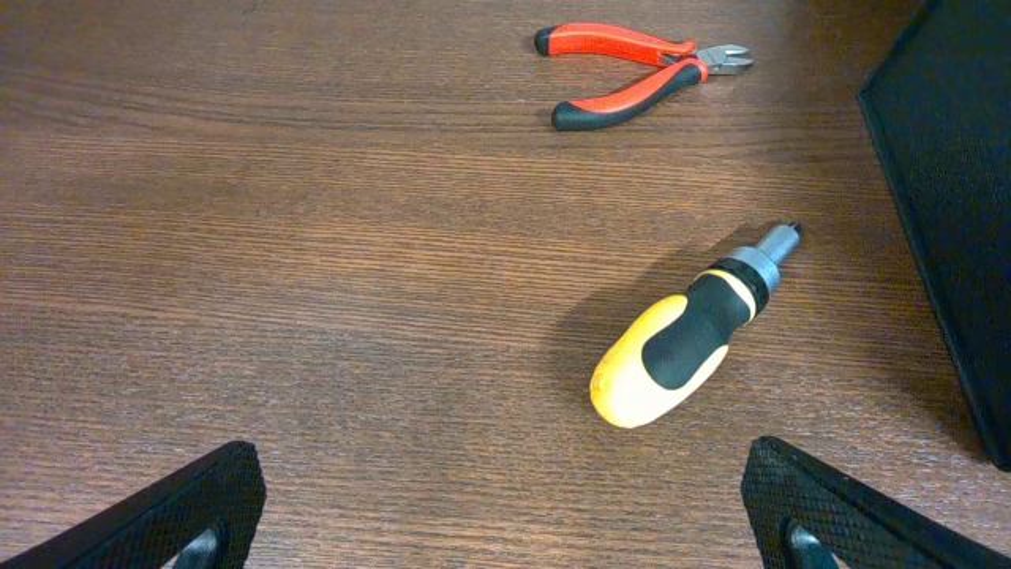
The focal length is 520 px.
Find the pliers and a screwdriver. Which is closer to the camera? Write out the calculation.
Pliers: at (689, 64), depth ≈ 25.2 cm
Screwdriver: at (665, 356), depth ≈ 16.3 cm
Compare the depths: 16.3 < 25.2
Closer to the camera: screwdriver
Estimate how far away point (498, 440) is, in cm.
18.2
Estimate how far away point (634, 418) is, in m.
0.161
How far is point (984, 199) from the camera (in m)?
0.187
